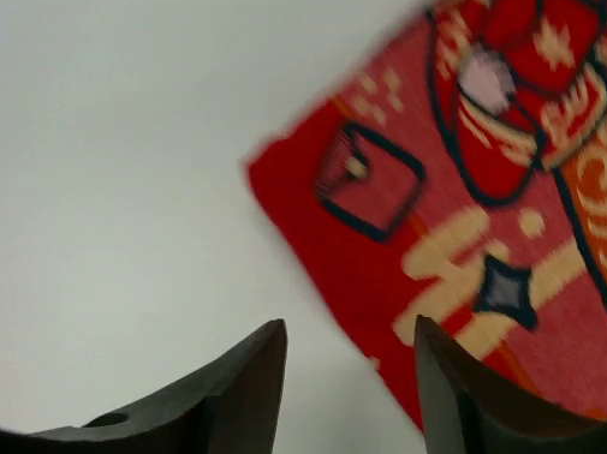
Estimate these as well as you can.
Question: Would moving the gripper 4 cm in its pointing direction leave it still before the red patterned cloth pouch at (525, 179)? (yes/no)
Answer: yes

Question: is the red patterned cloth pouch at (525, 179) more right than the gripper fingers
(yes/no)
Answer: yes

